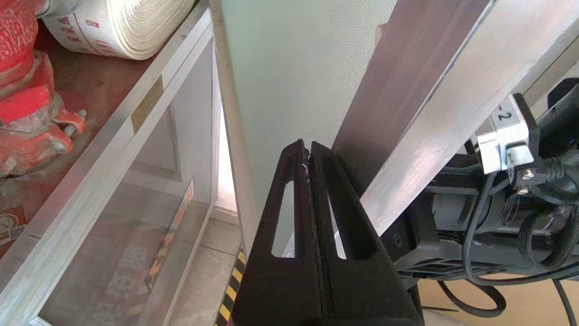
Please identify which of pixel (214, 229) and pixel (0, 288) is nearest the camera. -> pixel (0, 288)
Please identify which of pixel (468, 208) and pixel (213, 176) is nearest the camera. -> pixel (468, 208)
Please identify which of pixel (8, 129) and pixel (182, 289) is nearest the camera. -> pixel (8, 129)
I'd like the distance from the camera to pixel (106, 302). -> approximately 566 mm
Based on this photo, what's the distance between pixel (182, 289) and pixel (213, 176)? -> approximately 435 mm
